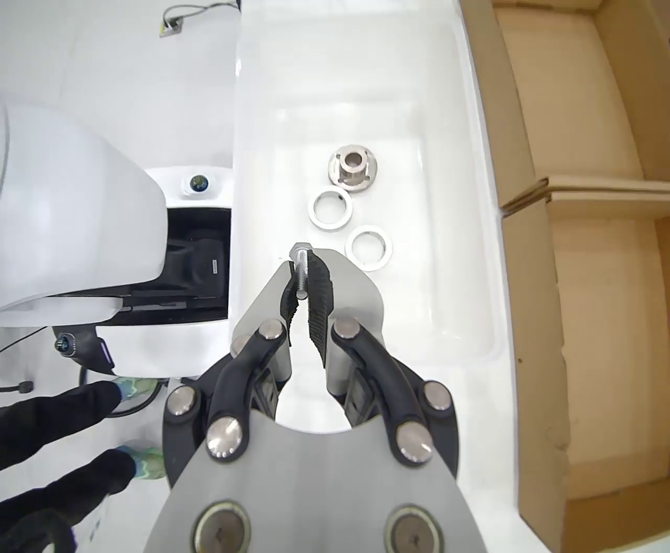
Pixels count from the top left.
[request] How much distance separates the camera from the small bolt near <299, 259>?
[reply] 0.126 m or so.
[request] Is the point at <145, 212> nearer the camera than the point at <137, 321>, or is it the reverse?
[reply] Should be the point at <145, 212>.
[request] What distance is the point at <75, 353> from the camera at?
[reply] Roughly 0.601 m from the viewpoint.
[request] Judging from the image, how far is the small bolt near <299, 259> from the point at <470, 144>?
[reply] It comes to 0.285 m.
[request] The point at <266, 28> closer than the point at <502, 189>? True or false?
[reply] false
